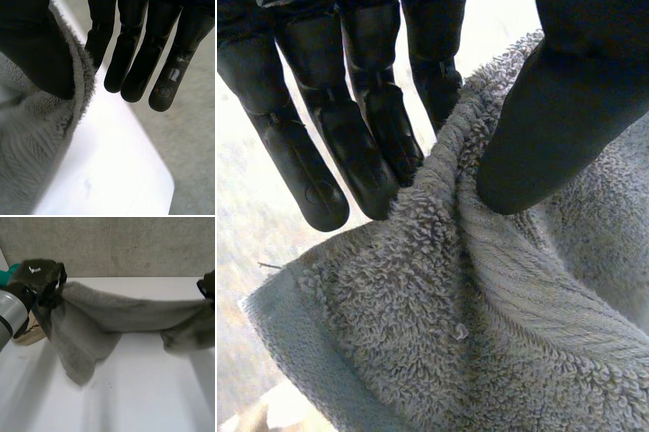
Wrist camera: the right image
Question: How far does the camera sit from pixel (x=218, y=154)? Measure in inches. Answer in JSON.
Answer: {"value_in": 22.9}

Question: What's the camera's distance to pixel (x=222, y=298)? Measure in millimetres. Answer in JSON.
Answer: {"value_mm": 590}

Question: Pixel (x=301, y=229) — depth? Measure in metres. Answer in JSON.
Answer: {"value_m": 0.643}

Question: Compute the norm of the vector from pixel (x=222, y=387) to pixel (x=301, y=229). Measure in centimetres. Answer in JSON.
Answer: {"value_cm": 30.5}

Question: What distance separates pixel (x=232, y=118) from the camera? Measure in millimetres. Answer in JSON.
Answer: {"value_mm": 589}

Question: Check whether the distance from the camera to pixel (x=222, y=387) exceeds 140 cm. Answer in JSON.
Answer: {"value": false}

